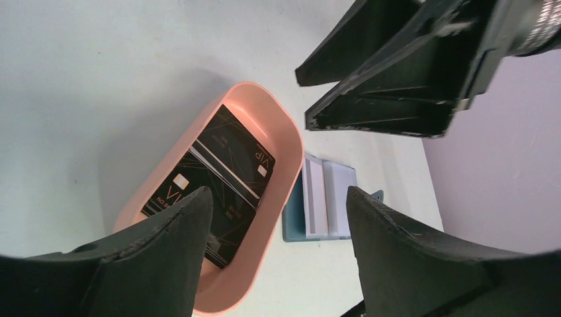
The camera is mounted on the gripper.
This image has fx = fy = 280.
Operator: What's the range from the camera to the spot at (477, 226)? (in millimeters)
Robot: 709
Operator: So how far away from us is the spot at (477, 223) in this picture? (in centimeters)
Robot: 71.0
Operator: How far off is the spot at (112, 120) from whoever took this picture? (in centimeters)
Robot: 20.6
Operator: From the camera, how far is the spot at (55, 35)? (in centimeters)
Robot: 19.2
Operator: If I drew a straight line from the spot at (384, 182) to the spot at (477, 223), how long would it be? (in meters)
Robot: 0.387
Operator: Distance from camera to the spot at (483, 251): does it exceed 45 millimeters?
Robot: Yep
